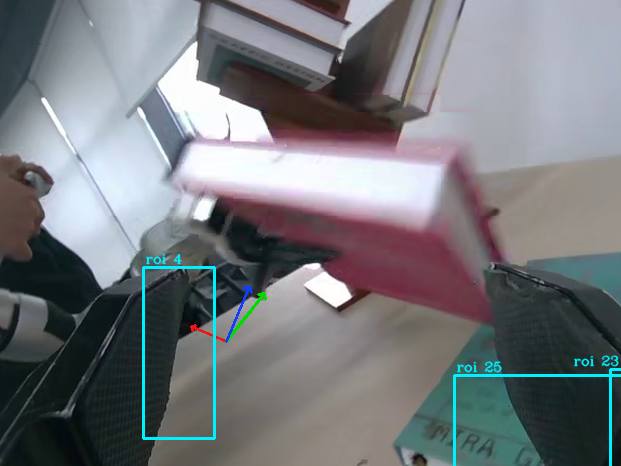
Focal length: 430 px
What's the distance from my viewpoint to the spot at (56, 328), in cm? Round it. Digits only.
47

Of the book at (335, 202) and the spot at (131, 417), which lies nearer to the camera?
spot at (131, 417)

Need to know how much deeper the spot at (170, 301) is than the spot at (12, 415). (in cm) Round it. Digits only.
3

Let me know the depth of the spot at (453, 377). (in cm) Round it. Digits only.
30

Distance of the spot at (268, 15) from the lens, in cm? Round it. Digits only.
45

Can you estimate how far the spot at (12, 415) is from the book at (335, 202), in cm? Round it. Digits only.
14

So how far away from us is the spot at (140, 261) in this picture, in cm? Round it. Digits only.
46

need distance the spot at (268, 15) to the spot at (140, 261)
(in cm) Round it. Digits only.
30

